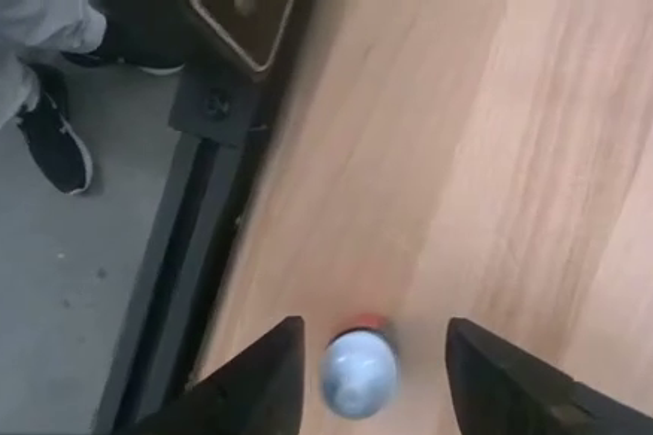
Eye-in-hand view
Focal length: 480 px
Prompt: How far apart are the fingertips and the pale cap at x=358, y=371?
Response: 0.008 metres

